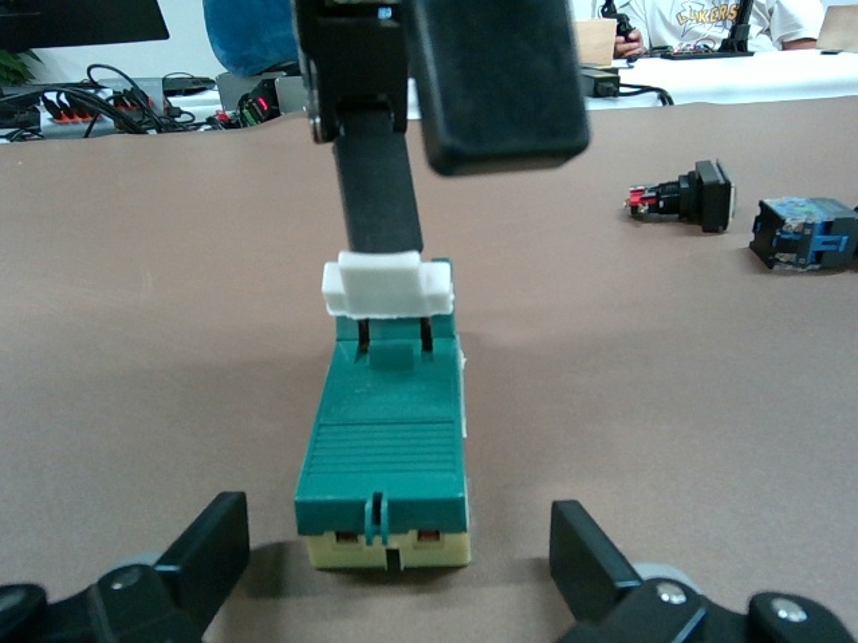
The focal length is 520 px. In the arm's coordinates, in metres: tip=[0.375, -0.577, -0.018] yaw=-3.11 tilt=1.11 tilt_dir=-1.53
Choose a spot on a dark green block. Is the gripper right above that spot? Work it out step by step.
Dark green block: at (384, 442)
Going straight down, the gripper lands at: (400, 523)
Error right in the image ~ -0.001 m
Error up in the image ~ -0.004 m
Image right, in the arm's axes = (cos(yaw), sin(yaw)) = (cos(-3.11), sin(-3.11)) = (-1.000, -0.032)
Image up, in the arm's axes = (-sin(yaw), cos(yaw)) = (0.032, -1.000)
Move = error right * image right + error up * image up = -0.001 * (-1.000, -0.032) + (-0.004) * (0.032, -1.000) = (0.001, 0.004) m
New position = tip + move = (0.375, -0.577) + (0.001, 0.004) = (0.376, -0.573) m
Length of the move = sqrt(0.001**2 + 0.004**2) = 0.004 m
Lined up (within 0.02 m)? 0.004 < 0.02, so yes
